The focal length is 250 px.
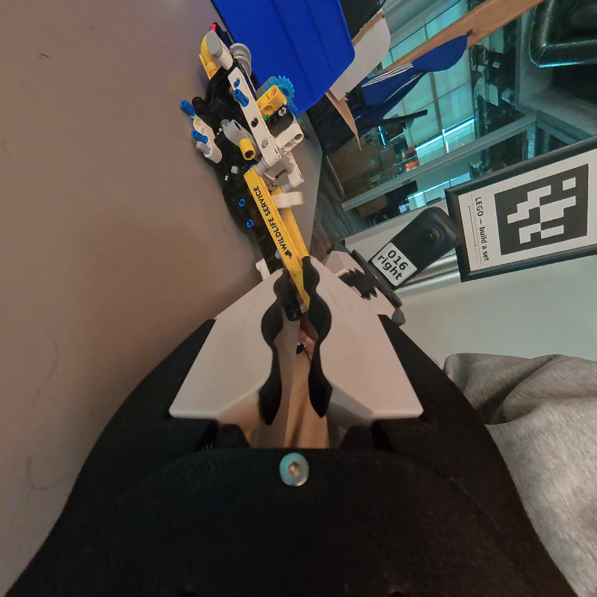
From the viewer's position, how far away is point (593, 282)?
2.078 meters

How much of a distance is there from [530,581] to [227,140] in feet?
0.660

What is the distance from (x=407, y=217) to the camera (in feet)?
10.258

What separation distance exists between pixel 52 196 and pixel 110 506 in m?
0.098

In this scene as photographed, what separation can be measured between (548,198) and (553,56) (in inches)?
140.83

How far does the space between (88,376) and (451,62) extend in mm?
2805

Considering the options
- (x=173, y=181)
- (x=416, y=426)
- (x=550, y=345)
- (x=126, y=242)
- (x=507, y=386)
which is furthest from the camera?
(x=550, y=345)

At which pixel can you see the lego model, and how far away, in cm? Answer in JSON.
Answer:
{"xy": [245, 135], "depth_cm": 15.1}

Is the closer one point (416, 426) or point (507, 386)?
point (416, 426)

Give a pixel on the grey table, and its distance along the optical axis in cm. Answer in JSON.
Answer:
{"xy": [97, 193], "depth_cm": 10.0}

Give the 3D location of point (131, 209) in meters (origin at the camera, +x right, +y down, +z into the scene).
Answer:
(-0.074, -0.039, 0.111)

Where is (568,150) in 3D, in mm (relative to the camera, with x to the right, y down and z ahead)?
(526, -289, 488)

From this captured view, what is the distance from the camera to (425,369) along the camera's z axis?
0.250 ft

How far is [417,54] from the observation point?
77.98 inches

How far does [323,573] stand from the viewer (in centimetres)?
3.8

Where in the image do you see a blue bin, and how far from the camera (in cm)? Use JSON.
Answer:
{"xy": [290, 42], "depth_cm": 24.9}

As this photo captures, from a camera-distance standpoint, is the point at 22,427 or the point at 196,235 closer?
the point at 22,427

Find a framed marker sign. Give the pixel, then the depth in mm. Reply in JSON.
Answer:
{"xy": [523, 210], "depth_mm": 554}

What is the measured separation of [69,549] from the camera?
0.141ft

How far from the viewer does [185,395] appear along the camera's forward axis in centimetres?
6.8

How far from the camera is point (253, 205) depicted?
0.165 m
